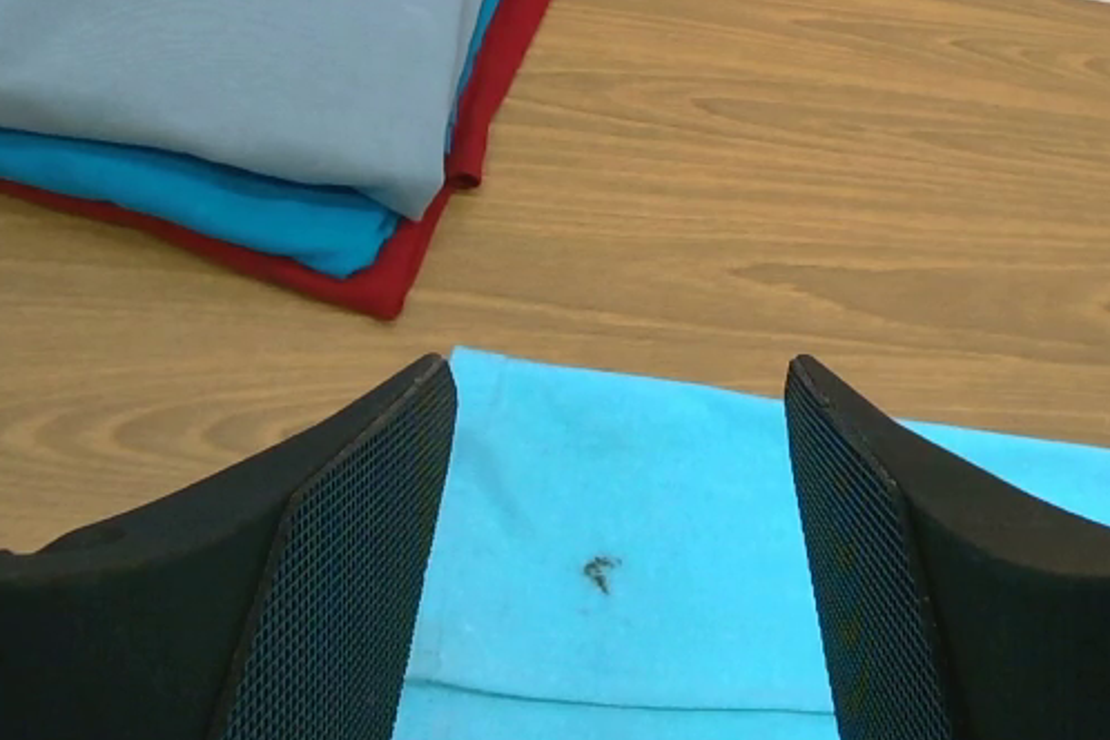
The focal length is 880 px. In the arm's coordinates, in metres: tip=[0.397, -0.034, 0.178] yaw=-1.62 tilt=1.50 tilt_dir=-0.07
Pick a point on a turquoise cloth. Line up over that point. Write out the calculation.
Turquoise cloth: at (674, 678)
Where the gripper would land: (508, 608)
Offset right in the image ≈ 0.054 m
Offset up in the image ≈ -0.017 m
Image right, in the arm's axes = (cos(yaw), sin(yaw)) = (cos(-1.62), sin(-1.62)) = (-0.049, -0.999)
Image up, in the arm's axes = (-sin(yaw), cos(yaw)) = (0.999, -0.049)
Move = offset right * image right + offset up * image up = 0.054 * (-0.049, -0.999) + (-0.017) * (0.999, -0.049) = (-0.020, -0.053) m
Target = tip + move = (0.397, -0.034) + (-0.020, -0.053) = (0.377, -0.087) m
Length of the move = sqrt((-0.020)^2 + (-0.053)^2) = 0.057 m
Lined up before moving (within 0.02 m)? 0.057 >= 0.02, so no
